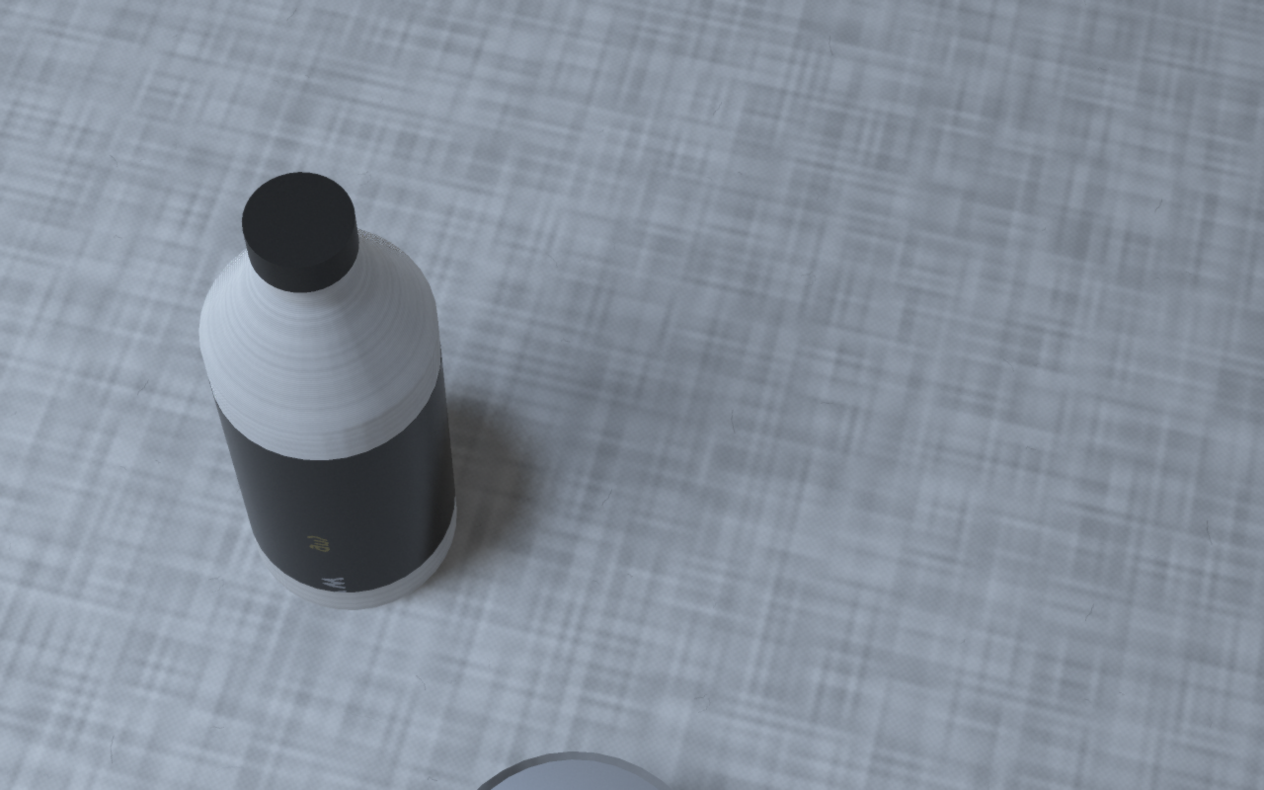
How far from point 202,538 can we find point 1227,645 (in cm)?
34.2

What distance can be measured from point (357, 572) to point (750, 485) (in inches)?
5.50

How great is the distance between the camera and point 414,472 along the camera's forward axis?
0.70 meters

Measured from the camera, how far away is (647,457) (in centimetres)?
79.2

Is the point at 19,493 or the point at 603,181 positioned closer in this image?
the point at 19,493

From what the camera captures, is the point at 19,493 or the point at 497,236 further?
the point at 497,236

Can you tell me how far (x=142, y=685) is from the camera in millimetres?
749

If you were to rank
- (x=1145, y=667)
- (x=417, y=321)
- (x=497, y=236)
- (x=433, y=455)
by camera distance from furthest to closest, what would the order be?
(x=497, y=236) → (x=1145, y=667) → (x=433, y=455) → (x=417, y=321)

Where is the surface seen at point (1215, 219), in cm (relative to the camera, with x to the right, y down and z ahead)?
(21.2, -6.4, 84.3)

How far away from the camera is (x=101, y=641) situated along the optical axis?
75.5 cm

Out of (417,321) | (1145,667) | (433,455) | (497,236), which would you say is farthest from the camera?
(497,236)

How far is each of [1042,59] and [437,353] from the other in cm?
31.5

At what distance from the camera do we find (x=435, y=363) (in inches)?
26.40

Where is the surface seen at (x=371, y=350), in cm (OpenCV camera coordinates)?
(-7.2, -1.2, 64.2)

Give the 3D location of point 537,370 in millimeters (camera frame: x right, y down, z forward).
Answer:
(-33, -8, 807)

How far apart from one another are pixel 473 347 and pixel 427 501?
102 mm

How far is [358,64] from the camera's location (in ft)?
2.84

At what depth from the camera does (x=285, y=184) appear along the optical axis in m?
0.62

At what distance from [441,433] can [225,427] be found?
0.07 meters

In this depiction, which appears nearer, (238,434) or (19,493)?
(238,434)

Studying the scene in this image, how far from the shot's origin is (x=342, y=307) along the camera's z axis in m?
0.63

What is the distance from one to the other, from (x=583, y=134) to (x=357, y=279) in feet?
0.78

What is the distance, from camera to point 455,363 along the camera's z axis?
0.81 meters
